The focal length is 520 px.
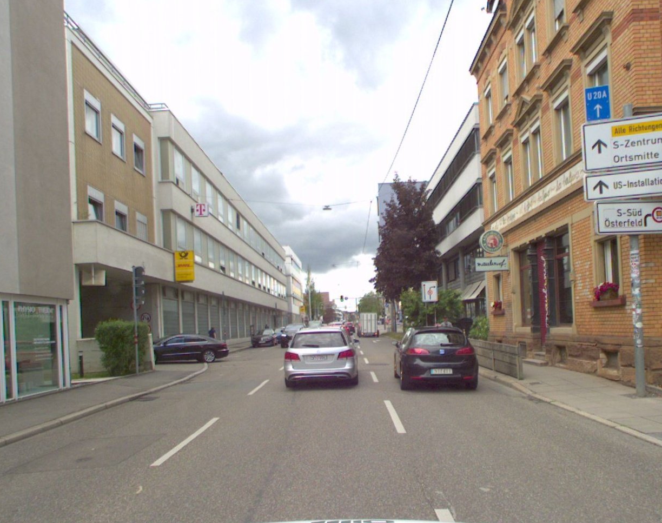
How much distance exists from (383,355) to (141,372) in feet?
33.6

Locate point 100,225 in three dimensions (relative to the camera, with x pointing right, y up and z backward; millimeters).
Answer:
(-8810, 1267, -20638)

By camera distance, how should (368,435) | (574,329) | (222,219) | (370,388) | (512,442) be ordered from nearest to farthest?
1. (512,442)
2. (368,435)
3. (370,388)
4. (574,329)
5. (222,219)

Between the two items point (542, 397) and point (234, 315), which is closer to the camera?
point (542, 397)

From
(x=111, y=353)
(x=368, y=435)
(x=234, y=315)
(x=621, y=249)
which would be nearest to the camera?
(x=368, y=435)

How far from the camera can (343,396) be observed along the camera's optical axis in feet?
35.1

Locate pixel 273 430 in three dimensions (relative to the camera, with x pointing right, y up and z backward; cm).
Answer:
(-83, -244, -743)

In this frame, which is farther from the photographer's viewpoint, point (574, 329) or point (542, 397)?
point (574, 329)

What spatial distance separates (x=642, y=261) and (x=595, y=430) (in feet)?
14.4

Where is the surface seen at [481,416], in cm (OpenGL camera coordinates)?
(240, -244, -808)

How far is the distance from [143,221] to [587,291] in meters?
22.1

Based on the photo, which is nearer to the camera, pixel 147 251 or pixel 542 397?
pixel 542 397

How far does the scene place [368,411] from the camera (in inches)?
348

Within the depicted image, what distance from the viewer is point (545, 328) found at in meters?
15.5

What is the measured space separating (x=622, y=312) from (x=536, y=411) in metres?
3.80

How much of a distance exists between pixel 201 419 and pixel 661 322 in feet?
28.6

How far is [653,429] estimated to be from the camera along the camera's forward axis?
6657 mm

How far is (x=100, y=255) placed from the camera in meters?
20.4

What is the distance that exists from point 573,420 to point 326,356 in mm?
5848

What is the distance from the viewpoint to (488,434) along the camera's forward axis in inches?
272

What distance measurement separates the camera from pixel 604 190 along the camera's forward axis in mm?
9626

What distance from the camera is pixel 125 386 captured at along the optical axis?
583 inches

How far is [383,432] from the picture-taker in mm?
7042
